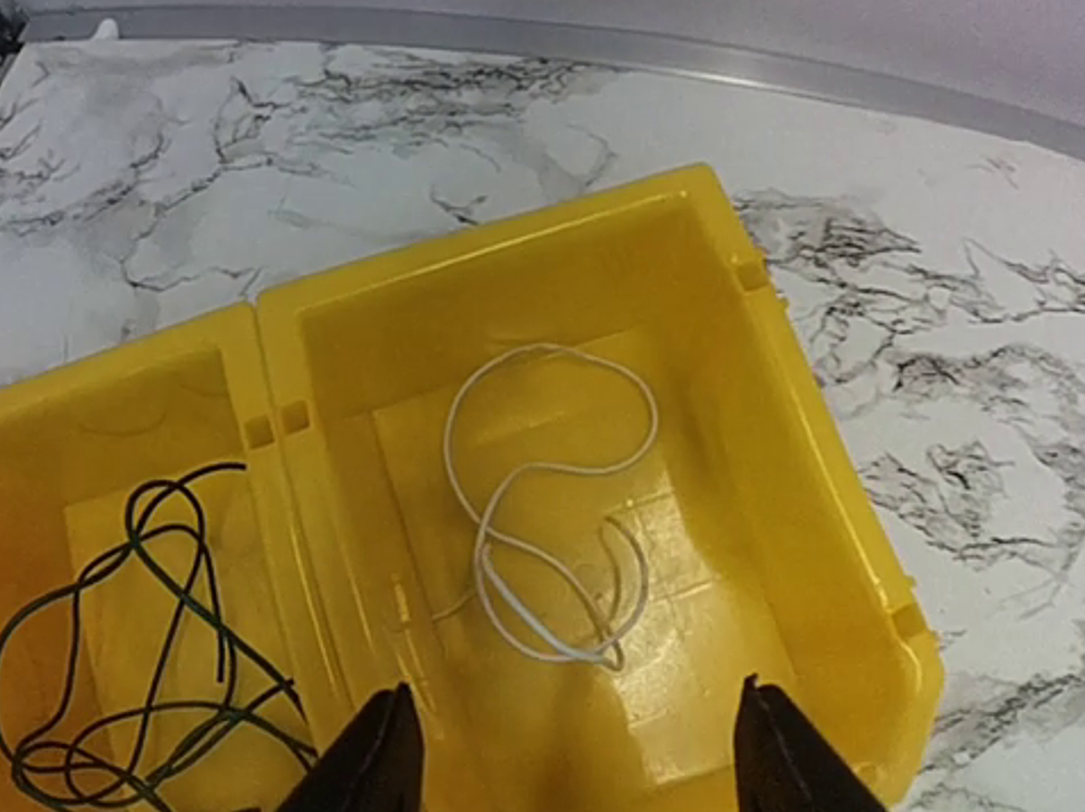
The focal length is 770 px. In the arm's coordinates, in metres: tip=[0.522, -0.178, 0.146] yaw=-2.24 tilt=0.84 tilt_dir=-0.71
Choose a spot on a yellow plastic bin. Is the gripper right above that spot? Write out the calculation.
Yellow plastic bin: at (781, 583)
Spot straight below the gripper: (562, 680)
Offset right in the picture ≈ 0.062 m
Offset up in the picture ≈ 0.026 m
Picture right, in the arm's axes = (cos(yaw), sin(yaw)) = (cos(-2.24), sin(-2.24)) = (-0.620, -0.784)
Picture up, in the arm's axes = (-sin(yaw), cos(yaw)) = (0.784, -0.620)
Move = offset right · picture right + offset up · picture up = 0.062 · (-0.620, -0.784) + 0.026 · (0.784, -0.620) = (-0.018, -0.065) m
Goal = tip + move = (0.522, -0.178) + (-0.018, -0.065) = (0.504, -0.243) m
Distance to move = √((-0.018)² + (-0.065)²) = 0.067 m
Lined up (within 0.02 m)? 0.067 ≥ 0.02, so no
